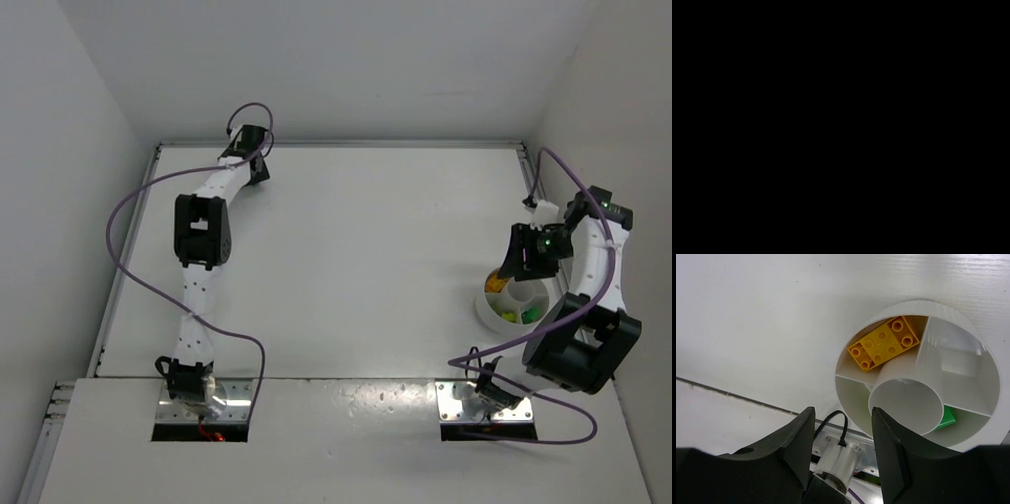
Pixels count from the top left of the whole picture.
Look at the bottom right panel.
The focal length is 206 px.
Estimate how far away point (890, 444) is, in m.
0.088
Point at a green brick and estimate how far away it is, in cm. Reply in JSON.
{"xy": [947, 417], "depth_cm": 21.6}
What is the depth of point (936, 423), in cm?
17.1
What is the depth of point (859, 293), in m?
0.254
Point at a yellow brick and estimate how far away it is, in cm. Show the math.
Position in the image: (884, 342)
Opposite edges: (854, 359), (912, 326)
Span in pixels = √((912 − 854)² + (359 − 326)²) = 67 px
Physical span ≈ 6.4 cm
Depth = focal length × physical span / span in pixels = 206 × 6.4 / 67 = 19.7 cm
